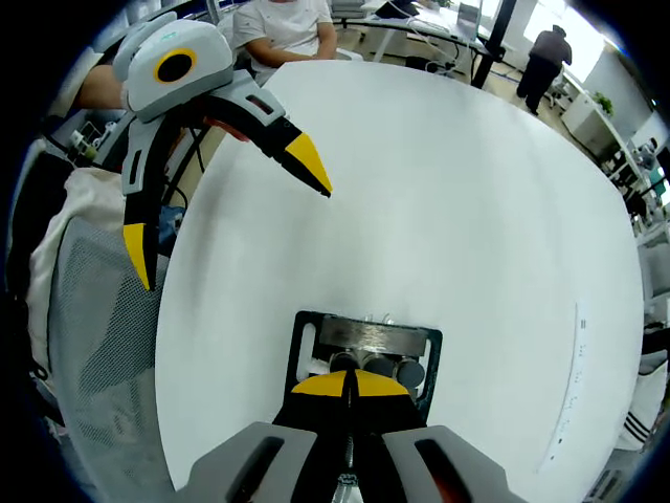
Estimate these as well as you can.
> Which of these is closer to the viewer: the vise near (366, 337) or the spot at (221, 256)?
vise near (366, 337)
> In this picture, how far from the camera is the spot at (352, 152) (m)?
0.250
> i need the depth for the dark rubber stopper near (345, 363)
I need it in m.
0.123
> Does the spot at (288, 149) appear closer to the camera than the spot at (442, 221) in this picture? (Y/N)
Y
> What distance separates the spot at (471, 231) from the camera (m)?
0.222
